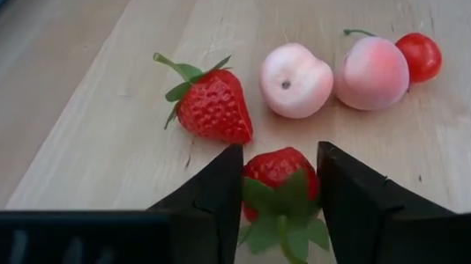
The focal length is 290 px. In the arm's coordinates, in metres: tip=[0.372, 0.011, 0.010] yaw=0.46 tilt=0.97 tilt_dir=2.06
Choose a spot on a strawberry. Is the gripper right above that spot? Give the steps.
Strawberry: at (281, 185)
Where the gripper would land: (280, 158)
Error right in the picture ~ -0.001 m
Error up in the picture ~ -0.015 m
Picture right, in the arm's axes = (cos(yaw), sin(yaw)) = (cos(0.46), sin(0.46)) = (0.896, 0.444)
Picture up, in the arm's axes = (-sin(yaw), cos(yaw)) = (-0.444, 0.896)
Move = error right * picture right + error up * picture up = -0.001 * (0.896, 0.444) + (-0.015) * (-0.444, 0.896) = (0.006, -0.014) m
Goal = tip + move = (0.372, 0.011) + (0.006, -0.014) = (0.378, -0.003) m
Length of the move = sqrt(0.006**2 + (-0.014)**2) = 0.015 m
Lined up (within 0.02 m)? 0.015 < 0.02, so yes
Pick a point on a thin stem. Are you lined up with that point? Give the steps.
Thin stem: at (348, 31)
Where the gripper would land: (280, 158)
Error right in the picture ~ 0.046 m
Error up in the picture ~ 0.089 m
Picture right, in the arm's axes = (cos(yaw), sin(yaw)) = (cos(0.46), sin(0.46)) = (0.896, 0.444)
Picture up, in the arm's axes = (-sin(yaw), cos(yaw)) = (-0.444, 0.896)
Move = error right * picture right + error up * picture up = 0.046 * (0.896, 0.444) + 0.089 * (-0.444, 0.896) = (0.002, 0.100) m
Goal = tip + move = (0.372, 0.011) + (0.002, 0.100) = (0.374, 0.111) m
Length of the move = sqrt(0.002**2 + 0.100**2) = 0.100 m
Lined up (within 0.02 m)? 0.100 >= 0.02, so no
